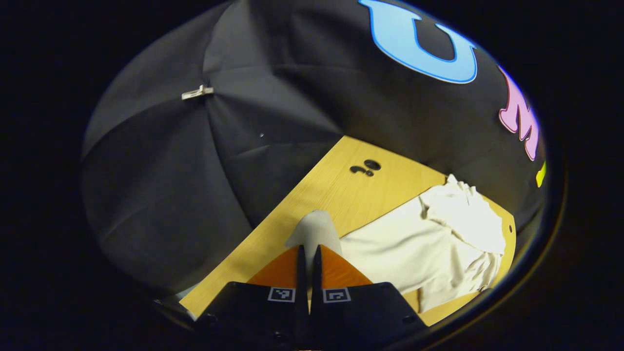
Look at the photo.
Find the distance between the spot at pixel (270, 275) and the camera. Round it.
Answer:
3 inches
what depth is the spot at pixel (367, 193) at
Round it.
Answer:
14 inches
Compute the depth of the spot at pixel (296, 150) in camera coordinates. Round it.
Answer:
23 inches
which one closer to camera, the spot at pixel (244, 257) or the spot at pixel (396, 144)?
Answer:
the spot at pixel (244, 257)
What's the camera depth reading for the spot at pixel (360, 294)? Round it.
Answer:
2 inches
